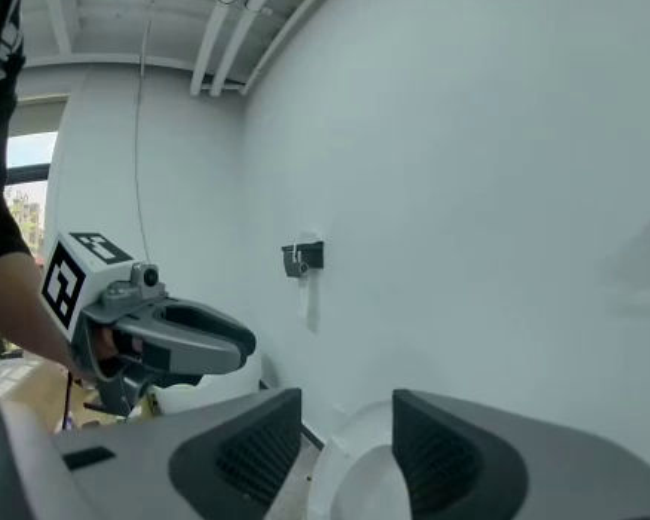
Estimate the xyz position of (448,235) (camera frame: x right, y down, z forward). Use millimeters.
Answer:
(313, -66, 520)

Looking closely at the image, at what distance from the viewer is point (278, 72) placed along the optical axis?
134.2 cm

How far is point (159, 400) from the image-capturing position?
3.307ft

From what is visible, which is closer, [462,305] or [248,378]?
[462,305]

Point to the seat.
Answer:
(365, 501)

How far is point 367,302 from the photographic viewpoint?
0.756m

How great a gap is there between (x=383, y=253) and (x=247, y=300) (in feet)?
4.766

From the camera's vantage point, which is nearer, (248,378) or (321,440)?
(321,440)

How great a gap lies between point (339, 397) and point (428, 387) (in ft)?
1.586

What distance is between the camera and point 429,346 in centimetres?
55.9

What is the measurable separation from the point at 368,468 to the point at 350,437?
0.067 m

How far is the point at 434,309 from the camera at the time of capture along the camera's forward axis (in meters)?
0.552

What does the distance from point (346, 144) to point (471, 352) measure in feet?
2.667

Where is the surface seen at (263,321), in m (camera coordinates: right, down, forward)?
(-0.444, 0.436, 1.536)

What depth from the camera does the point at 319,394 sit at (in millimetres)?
1010

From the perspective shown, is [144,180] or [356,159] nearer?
[356,159]

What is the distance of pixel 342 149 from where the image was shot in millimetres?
839

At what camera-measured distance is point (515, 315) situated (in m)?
0.382
